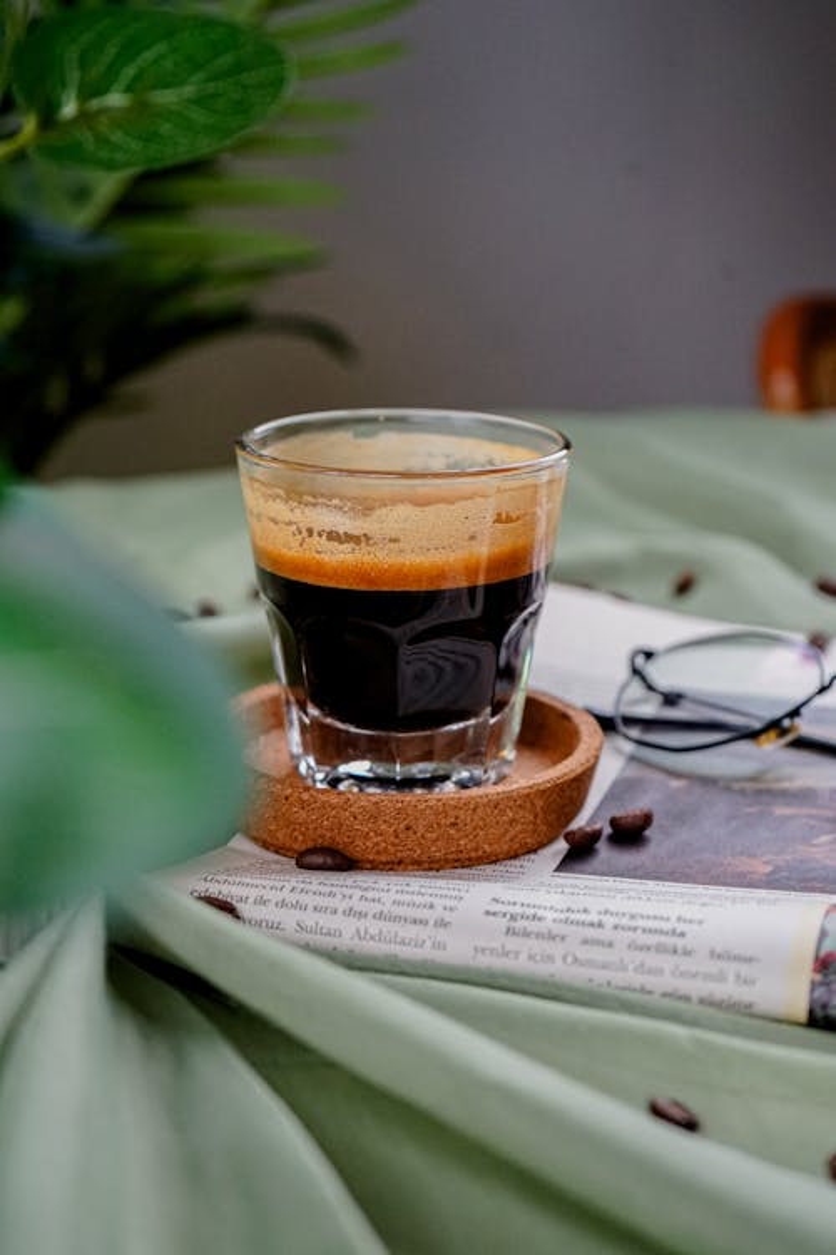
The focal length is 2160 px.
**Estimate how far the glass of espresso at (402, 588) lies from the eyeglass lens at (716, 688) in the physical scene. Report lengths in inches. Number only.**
4.9

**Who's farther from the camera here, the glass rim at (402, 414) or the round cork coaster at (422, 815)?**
glass rim

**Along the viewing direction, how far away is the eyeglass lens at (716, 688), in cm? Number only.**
54.2

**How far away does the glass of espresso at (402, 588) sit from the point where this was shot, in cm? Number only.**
44.6

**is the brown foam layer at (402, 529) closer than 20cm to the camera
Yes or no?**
No.

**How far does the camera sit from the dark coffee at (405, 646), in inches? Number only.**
17.9

